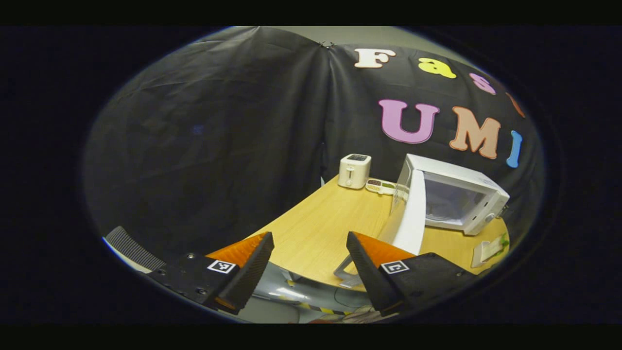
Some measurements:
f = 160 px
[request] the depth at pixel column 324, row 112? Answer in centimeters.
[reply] Approximately 85.5 centimeters.
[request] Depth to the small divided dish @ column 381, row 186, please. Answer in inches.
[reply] Approximately 28.5 inches.
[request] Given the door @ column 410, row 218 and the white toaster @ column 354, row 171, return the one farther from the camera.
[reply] The white toaster.
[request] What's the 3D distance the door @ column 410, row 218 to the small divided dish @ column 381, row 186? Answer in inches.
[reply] Approximately 22.9 inches.
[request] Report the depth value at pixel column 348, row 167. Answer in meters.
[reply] Approximately 0.669 meters.
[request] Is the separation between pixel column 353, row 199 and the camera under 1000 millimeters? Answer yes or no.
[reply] Yes.
